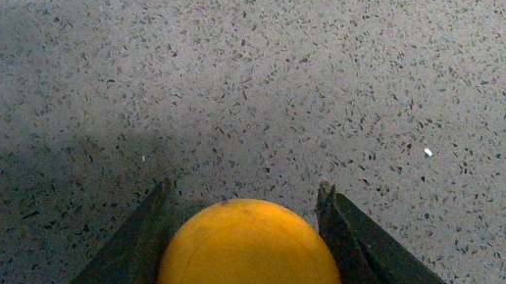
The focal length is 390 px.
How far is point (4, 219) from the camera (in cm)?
13.7
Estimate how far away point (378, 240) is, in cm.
7.7
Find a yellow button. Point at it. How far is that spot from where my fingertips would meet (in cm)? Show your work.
Where the fingertips would meet: at (242, 192), depth: about 10.2 cm
Yellow button: at (249, 271), depth: about 7.6 cm
Ahead = object depth - fingertip depth = 7.6 - 10.2 = -2.6 cm
Right of the fingertips: about -0.1 cm
Down from the fingertips: about 1.0 cm
Straight-line distance = sqrt(ahead^2 + right^2 + down^2) = sqrt((-2.6)^2 + (-0.1)^2 + 1.0^2) = 2.8 cm
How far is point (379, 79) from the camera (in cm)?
17.5
